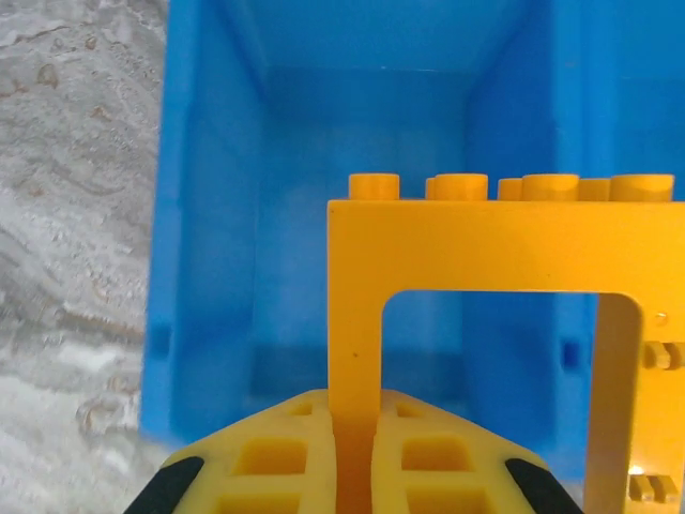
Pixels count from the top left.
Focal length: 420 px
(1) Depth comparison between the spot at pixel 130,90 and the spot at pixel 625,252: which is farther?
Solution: spot at pixel 130,90
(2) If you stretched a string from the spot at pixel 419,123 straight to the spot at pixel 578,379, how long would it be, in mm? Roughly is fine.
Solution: 173
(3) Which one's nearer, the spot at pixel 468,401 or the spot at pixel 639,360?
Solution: spot at pixel 639,360
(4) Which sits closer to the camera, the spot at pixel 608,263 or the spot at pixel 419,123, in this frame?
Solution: spot at pixel 608,263
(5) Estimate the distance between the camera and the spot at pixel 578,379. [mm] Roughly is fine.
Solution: 141
